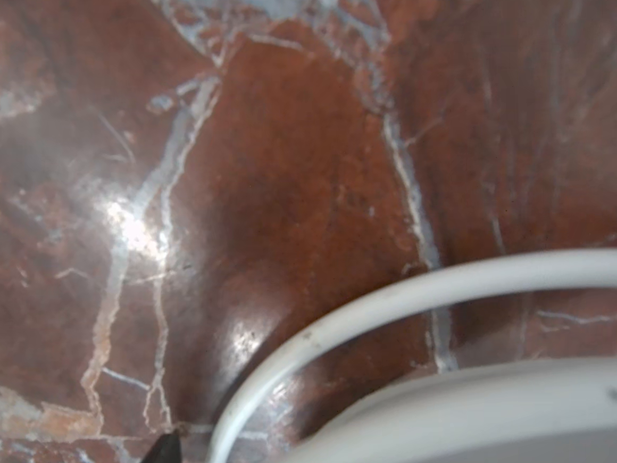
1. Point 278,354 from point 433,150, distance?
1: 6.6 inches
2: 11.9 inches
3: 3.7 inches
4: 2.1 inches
4
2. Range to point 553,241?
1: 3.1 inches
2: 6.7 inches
1
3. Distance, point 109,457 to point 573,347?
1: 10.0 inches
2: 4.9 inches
2
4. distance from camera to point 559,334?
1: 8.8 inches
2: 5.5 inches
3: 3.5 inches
3
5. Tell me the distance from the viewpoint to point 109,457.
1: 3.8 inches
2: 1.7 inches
1
